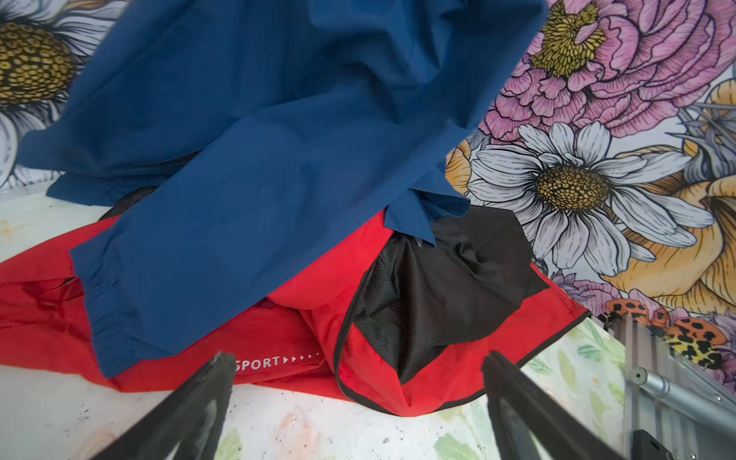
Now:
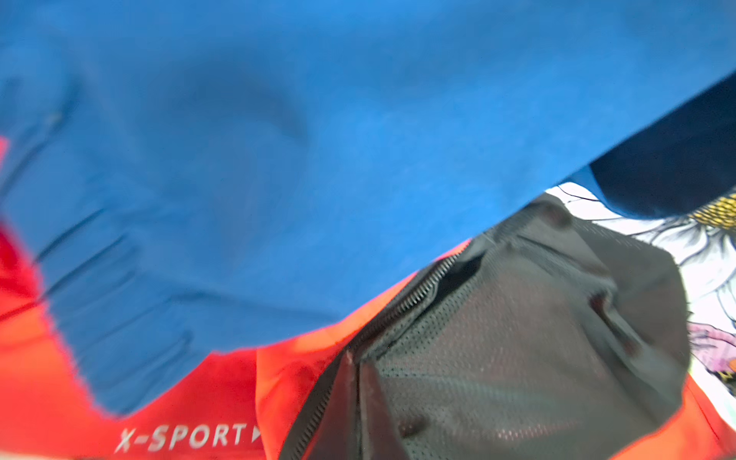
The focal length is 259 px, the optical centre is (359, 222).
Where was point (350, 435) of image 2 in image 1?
on the gripper
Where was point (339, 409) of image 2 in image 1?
on the gripper
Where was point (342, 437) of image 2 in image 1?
on the gripper
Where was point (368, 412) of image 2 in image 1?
on the gripper
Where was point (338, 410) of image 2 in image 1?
on the gripper
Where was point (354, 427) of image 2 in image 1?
on the gripper
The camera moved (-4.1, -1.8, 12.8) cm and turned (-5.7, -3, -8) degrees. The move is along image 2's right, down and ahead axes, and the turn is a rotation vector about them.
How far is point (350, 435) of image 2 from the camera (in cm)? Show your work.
In image 1: it moves with the camera, so can't triangulate
Depth ~ 6.1 cm
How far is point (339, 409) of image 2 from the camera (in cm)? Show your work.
In image 1: it moves with the camera, so can't triangulate
Depth ~ 6.7 cm
